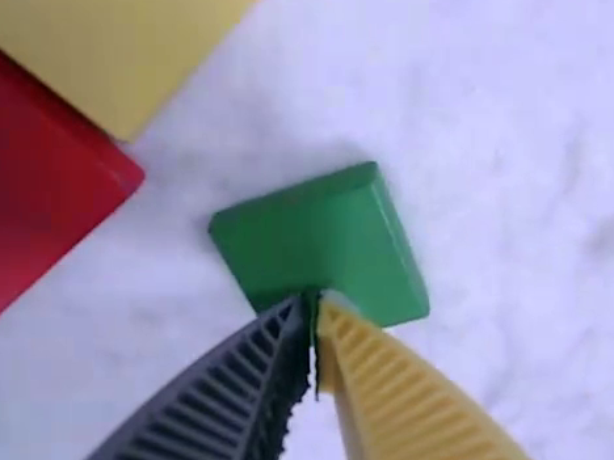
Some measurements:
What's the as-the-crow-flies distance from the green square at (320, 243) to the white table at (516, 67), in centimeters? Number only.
5.0
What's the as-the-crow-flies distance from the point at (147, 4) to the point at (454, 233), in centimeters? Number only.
7.4
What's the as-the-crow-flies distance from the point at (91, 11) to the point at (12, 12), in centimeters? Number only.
1.3
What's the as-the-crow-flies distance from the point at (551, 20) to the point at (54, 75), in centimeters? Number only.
8.6
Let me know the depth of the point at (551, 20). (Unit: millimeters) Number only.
100
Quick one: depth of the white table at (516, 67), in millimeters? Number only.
105
